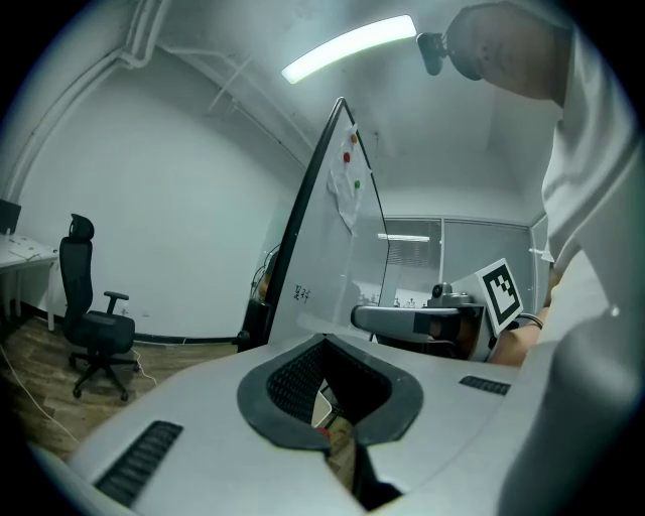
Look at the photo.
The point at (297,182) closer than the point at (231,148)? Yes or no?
No
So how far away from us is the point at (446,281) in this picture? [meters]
1.46 metres from the camera.
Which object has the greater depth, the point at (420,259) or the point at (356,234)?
It would be the point at (420,259).
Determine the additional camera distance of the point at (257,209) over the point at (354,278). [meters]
1.61 metres farther.
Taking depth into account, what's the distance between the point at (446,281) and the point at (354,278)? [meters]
~1.62 metres
